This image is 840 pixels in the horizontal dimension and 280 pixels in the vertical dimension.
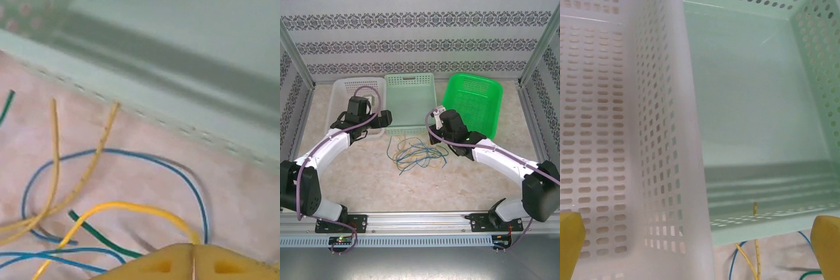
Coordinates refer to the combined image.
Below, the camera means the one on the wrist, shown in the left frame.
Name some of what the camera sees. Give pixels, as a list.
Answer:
- blue cable (171, 167)
- yellow cable (120, 205)

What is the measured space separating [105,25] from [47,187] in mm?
119

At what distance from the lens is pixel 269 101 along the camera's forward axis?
27.2cm

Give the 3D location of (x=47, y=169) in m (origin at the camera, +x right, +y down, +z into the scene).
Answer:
(-0.057, 0.017, 0.298)

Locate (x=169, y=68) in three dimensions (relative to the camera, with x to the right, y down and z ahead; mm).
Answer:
(19, -48, 299)

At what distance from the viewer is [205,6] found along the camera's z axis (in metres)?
0.309

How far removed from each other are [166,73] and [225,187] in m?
0.086

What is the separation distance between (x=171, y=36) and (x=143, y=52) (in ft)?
0.072

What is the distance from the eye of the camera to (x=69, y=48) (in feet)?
1.069

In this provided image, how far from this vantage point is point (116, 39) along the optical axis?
0.318 meters

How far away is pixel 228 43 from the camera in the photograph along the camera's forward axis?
293 millimetres

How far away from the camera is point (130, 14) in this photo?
323mm

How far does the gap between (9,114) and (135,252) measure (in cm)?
13.1

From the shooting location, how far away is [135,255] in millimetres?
263

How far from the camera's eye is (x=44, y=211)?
0.283 metres
